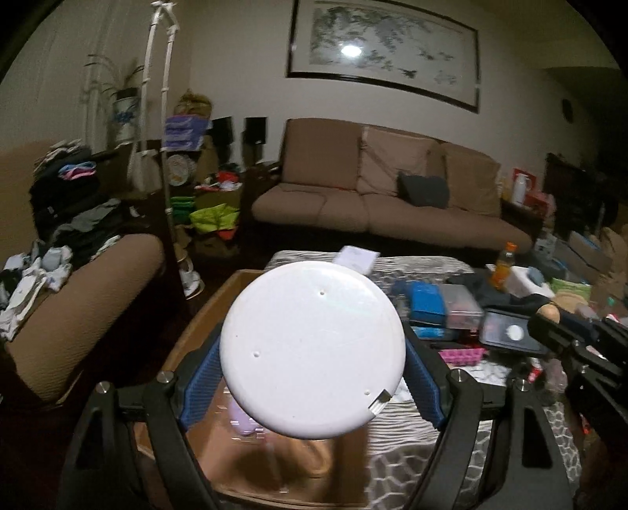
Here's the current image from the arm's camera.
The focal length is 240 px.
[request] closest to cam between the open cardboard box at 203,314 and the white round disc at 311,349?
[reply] white round disc
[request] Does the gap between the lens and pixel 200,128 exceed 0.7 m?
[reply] Yes
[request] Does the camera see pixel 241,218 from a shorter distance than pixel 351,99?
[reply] Yes
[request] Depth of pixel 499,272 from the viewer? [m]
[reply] 0.63
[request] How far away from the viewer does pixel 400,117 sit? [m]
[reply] 1.64
